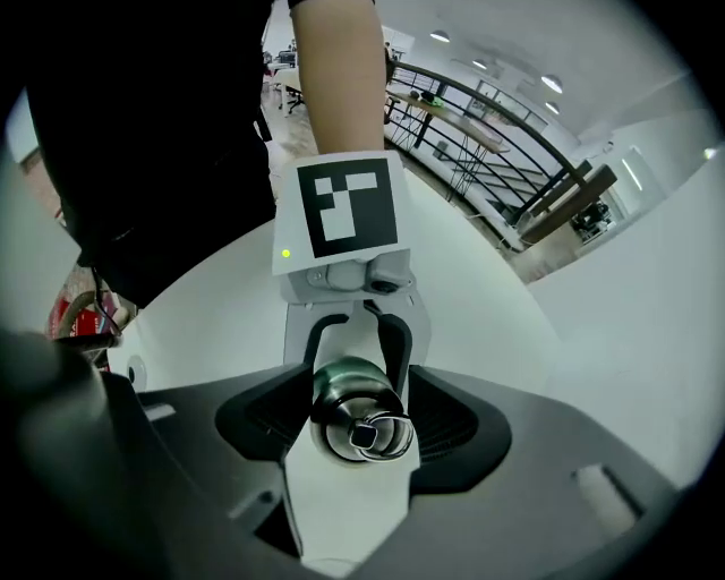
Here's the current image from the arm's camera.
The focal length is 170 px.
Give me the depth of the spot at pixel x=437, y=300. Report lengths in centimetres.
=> roughly 25.6 cm
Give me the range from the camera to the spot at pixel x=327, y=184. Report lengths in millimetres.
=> roughly 94 mm
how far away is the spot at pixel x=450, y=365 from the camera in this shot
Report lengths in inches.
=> roughly 8.8 in
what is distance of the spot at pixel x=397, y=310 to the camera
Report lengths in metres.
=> roughly 0.134 m
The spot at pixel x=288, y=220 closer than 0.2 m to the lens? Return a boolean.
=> true
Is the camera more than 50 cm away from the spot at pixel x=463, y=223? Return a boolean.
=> false
